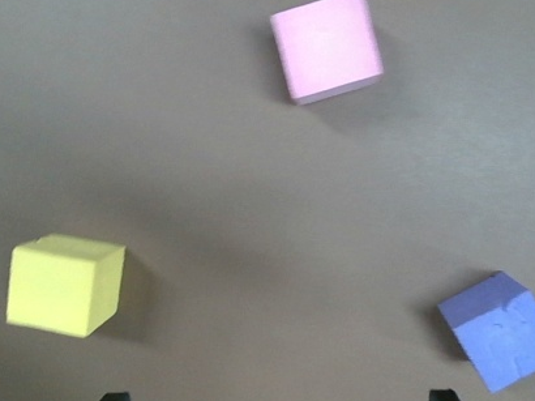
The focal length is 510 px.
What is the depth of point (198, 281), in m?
0.430
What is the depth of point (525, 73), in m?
0.403
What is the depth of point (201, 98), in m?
0.412
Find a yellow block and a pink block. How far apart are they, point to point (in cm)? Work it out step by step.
Yellow block: pixel (64, 289), depth ~ 36.9 cm
Pink block: pixel (328, 46), depth ~ 34.6 cm
Gap across the image ~ 25.7 cm
Depth gap = 36.9 - 34.6 = 2.3 cm
Straight-line distance = sqrt(gap across the image**2 + depth gap**2) = sqrt(25.7**2 + 2.3**2) = 25.8 cm
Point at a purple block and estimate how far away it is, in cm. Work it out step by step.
Position in the image: (496, 318)
Opposite edges: (477, 285), (526, 375)
Apparent size = sqrt((526 - 477)**2 + (375 - 285)**2) = 102 px
Actual size ~ 7.7 cm
Depth = focal length * actual size / apparent size = 510 * 7.7 / 102 = 38.5 cm
